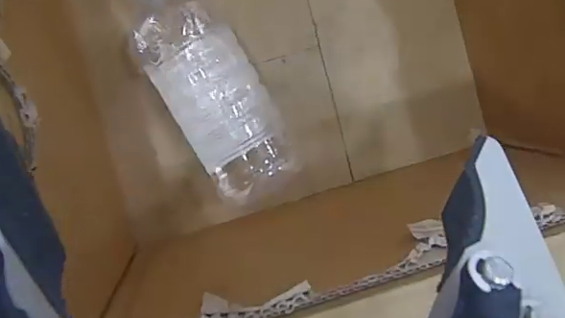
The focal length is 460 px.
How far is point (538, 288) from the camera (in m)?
0.085
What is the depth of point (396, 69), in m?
0.359
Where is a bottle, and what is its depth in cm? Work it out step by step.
Position in the image: (217, 98)
Opposite edges: (161, 95), (240, 46)
Span in pixels = sqrt((240 - 161)^2 + (95 - 46)^2) = 93 px
Actual span: about 6.4 cm
Depth = focal length * actual span / span in pixels = 460 * 6.4 / 93 = 31.7 cm
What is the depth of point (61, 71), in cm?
28.8
